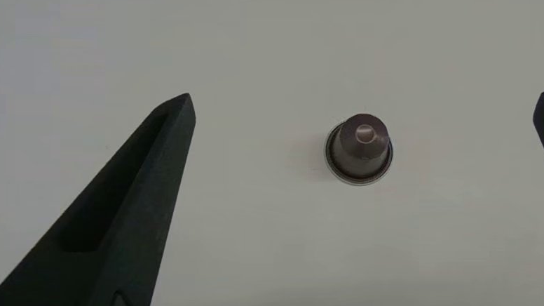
Query: Distance of the spot at pixel x=337, y=71 from camera < 0.2m?
A) Yes B) No
Result: B)
Query: Tell me which of the spot at pixel x=56, y=1 and the capsule at x=359, y=149 is more distant from the lens.
A) the capsule at x=359, y=149 B) the spot at pixel x=56, y=1
Result: B)
Query: What is the distance between the camera and the spot at pixel x=129, y=188?
A) 0.38m B) 0.19m C) 0.09m D) 0.04m
Result: C)
Query: Work out how far the spot at pixel x=64, y=178 is from the camera's viewpoint.
A) 0.12m B) 0.06m C) 0.03m D) 0.26m
Result: D)
Query: Tell me by how much the spot at pixel x=195, y=130 is farther from the camera than the spot at pixel x=367, y=300.
A) 0.07m B) 0.04m
Result: B)
